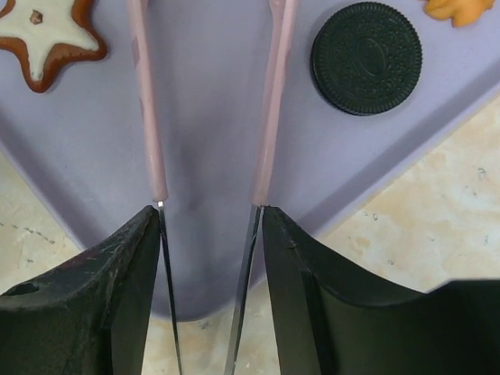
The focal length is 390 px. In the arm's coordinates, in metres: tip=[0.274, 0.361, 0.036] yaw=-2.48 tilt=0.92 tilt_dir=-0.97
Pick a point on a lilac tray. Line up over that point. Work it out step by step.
Lilac tray: at (65, 133)
Where the gripper would land: (210, 210)
Error right in the image ~ -0.061 m
Error up in the image ~ 0.032 m
Image right, in the arm's axes = (cos(yaw), sin(yaw)) = (cos(-2.48), sin(-2.48)) = (-0.789, -0.614)
Image up, in the arm's axes = (-sin(yaw), cos(yaw)) = (0.614, -0.789)
Move = error right * image right + error up * image up = -0.061 * (-0.789, -0.614) + 0.032 * (0.614, -0.789) = (0.068, 0.012) m
Target = tip + move = (0.274, 0.361) + (0.068, 0.012) = (0.342, 0.373) m
Length of the move = sqrt(0.068**2 + 0.012**2) = 0.069 m
Lined up to begin with (within 0.02 m)? 0.069 >= 0.02, so no
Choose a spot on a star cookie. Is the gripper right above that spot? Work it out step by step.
Star cookie: at (41, 29)
Where the gripper would land: (210, 210)
Error right in the image ~ -0.068 m
Error up in the image ~ 0.071 m
Image right, in the arm's axes = (cos(yaw), sin(yaw)) = (cos(-2.48), sin(-2.48)) = (-0.789, -0.614)
Image up, in the arm's axes = (-sin(yaw), cos(yaw)) = (0.614, -0.789)
Move = error right * image right + error up * image up = -0.068 * (-0.789, -0.614) + 0.071 * (0.614, -0.789) = (0.097, -0.014) m
Target = tip + move = (0.274, 0.361) + (0.097, -0.014) = (0.371, 0.347) m
Length of the move = sqrt(0.097**2 + (-0.014)**2) = 0.098 m
Lined up (within 0.02 m)? 0.098 >= 0.02, so no
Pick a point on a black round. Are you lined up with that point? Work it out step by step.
Black round: at (365, 49)
Where the gripper would land: (210, 210)
Error right in the image ~ 0.061 m
Error up in the image ~ 0.067 m
Image right, in the arm's axes = (cos(yaw), sin(yaw)) = (cos(-2.48), sin(-2.48)) = (-0.789, -0.614)
Image up, in the arm's axes = (-sin(yaw), cos(yaw)) = (0.614, -0.789)
Move = error right * image right + error up * image up = 0.061 * (-0.789, -0.614) + 0.067 * (0.614, -0.789) = (-0.007, -0.090) m
Target = tip + move = (0.274, 0.361) + (-0.007, -0.090) = (0.267, 0.271) m
Length of the move = sqrt((-0.007)**2 + (-0.090)**2) = 0.090 m
Lined up (within 0.02 m)? 0.090 >= 0.02, so no
